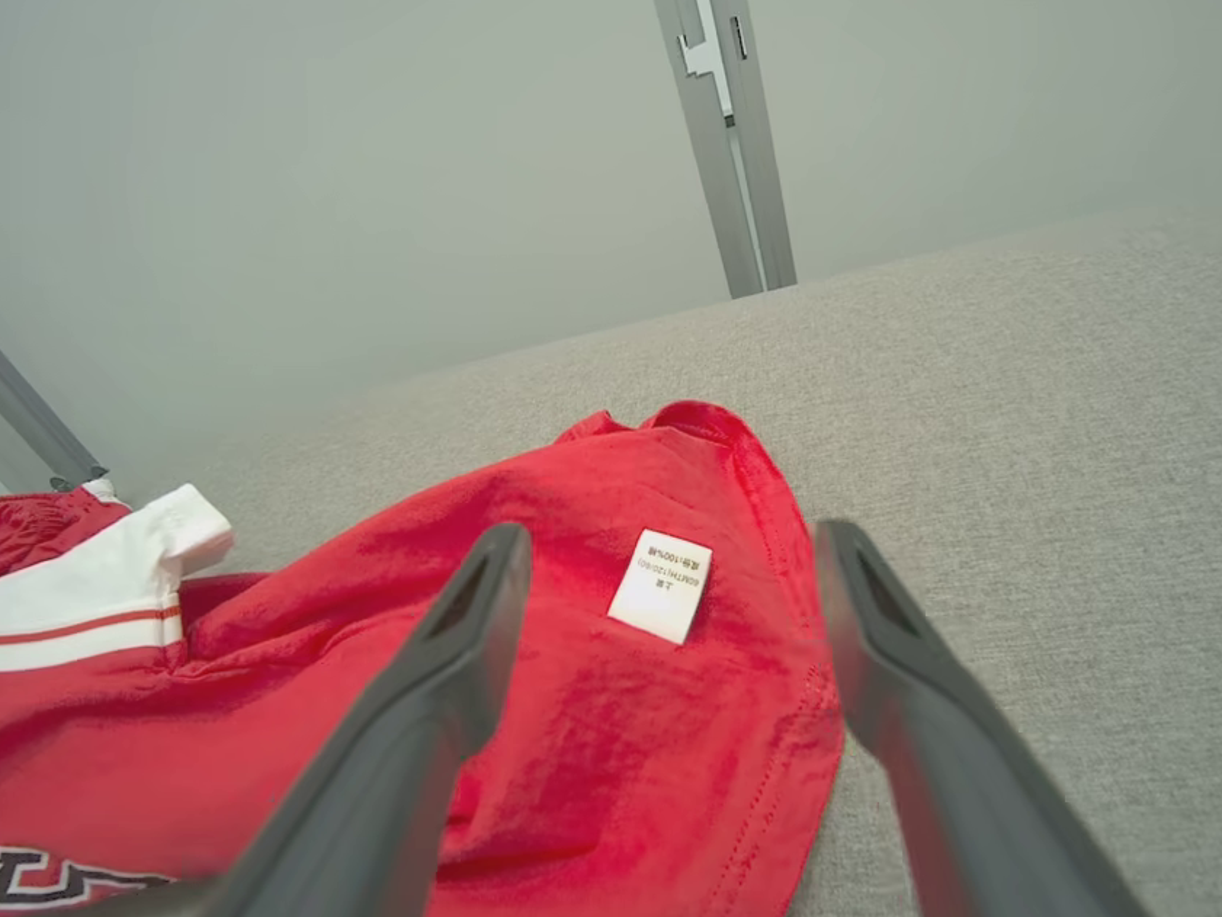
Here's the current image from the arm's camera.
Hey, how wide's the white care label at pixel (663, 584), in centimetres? 2.5
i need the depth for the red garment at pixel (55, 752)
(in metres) 0.243
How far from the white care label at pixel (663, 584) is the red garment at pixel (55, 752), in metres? 0.221
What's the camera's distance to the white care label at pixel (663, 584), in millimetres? 231
